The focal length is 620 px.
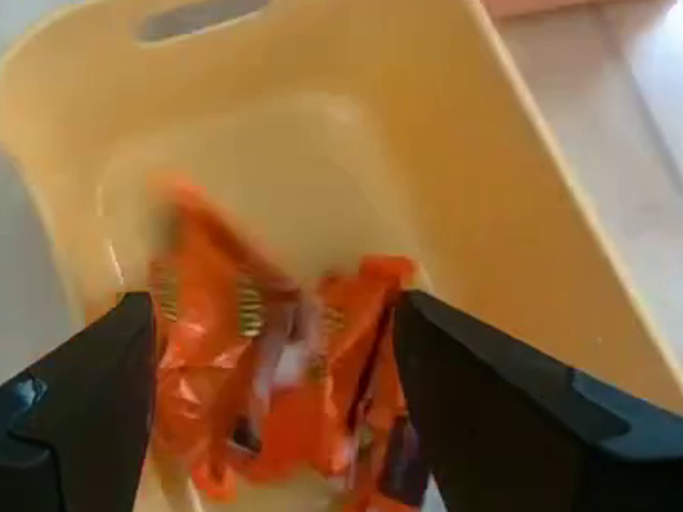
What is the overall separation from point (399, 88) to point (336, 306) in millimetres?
81

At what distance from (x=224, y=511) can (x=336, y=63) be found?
164 millimetres

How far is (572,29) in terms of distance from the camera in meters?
0.29

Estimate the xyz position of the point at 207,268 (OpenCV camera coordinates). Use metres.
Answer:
(-0.044, 0.004, 0.201)

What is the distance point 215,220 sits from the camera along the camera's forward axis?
0.21 m

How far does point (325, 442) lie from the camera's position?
0.626ft

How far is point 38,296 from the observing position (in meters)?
0.21

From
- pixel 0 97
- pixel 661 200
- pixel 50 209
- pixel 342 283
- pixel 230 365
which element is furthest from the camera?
pixel 661 200

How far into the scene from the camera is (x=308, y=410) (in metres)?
0.19

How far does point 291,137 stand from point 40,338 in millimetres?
122

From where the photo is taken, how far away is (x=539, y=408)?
2.84 inches

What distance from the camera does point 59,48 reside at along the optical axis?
164 millimetres

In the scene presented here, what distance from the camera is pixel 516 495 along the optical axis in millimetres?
78

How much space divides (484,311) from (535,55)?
123mm

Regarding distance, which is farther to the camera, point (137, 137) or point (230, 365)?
point (137, 137)

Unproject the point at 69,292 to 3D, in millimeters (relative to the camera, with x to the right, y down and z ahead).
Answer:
(-76, 11, 165)

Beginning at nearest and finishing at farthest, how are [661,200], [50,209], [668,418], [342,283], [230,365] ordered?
1. [668,418]
2. [50,209]
3. [230,365]
4. [342,283]
5. [661,200]

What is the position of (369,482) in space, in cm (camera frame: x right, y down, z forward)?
(0.8, 7.3, 21.0)

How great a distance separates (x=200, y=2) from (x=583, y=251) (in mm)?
137

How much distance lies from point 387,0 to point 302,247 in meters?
0.09

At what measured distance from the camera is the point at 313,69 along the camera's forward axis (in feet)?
0.77

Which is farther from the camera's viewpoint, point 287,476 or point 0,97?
point 287,476
